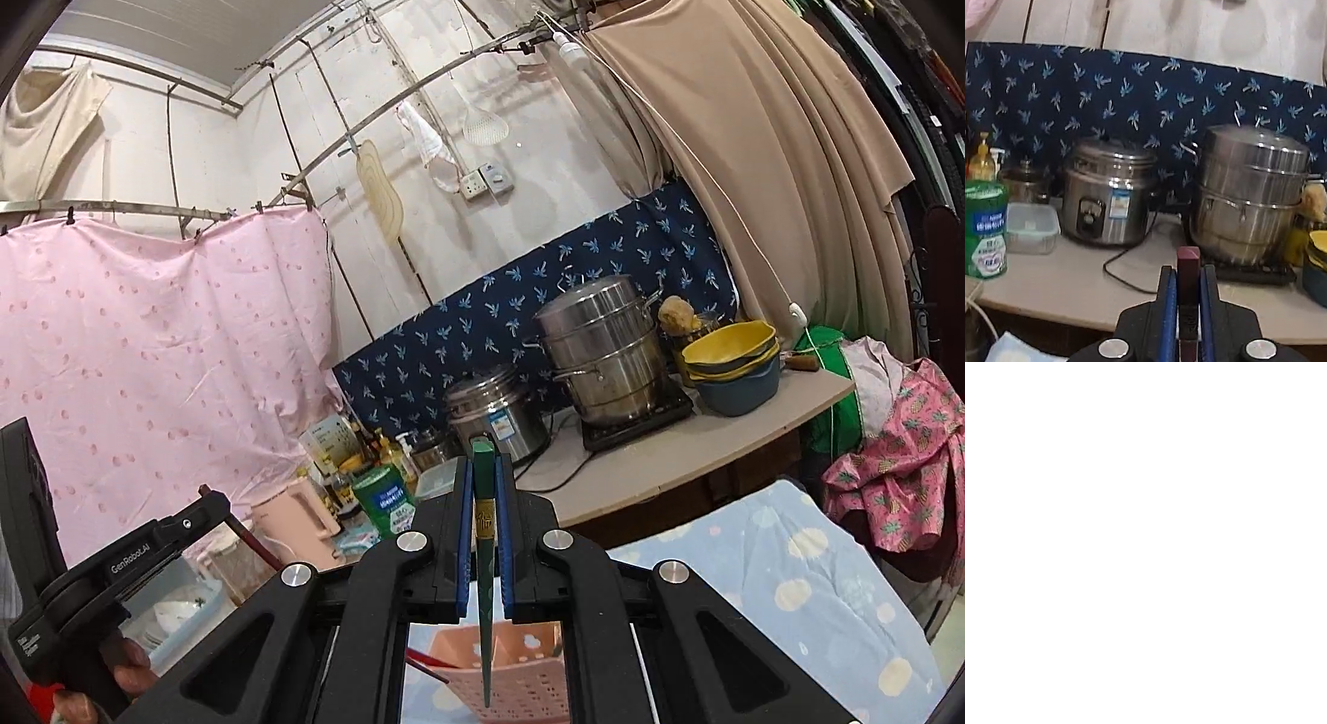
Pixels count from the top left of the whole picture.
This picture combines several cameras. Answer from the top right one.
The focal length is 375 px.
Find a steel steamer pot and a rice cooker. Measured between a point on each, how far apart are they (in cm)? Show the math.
Steel steamer pot: at (1247, 196), depth ≈ 86.1 cm
Rice cooker: at (1107, 203), depth ≈ 91.7 cm
Difference in the image plane ≈ 33.8 cm
Depth difference = 91.7 − 86.1 = 5.6 cm
Distance = √(difference in the image plane² + depth difference²) = √(33.8² + 5.6²) = 34.3 cm
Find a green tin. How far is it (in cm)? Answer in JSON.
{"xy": [978, 227], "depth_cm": 64.6}
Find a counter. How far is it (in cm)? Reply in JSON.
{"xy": [1309, 319], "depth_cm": 79.4}
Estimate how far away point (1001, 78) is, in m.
1.102
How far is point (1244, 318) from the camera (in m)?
0.097
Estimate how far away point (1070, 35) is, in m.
1.181
